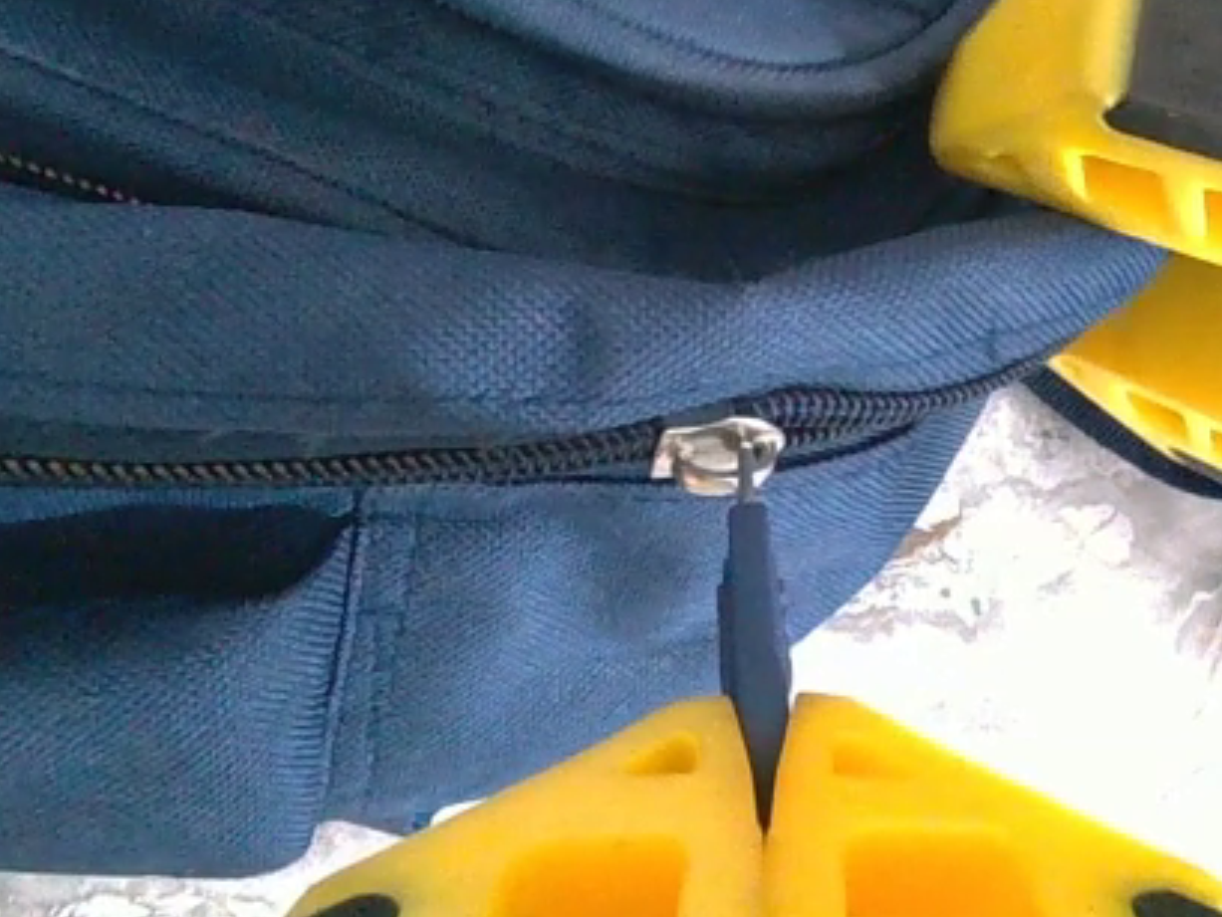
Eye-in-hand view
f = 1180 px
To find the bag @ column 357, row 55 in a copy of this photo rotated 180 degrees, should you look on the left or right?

right

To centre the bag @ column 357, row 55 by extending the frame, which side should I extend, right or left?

left

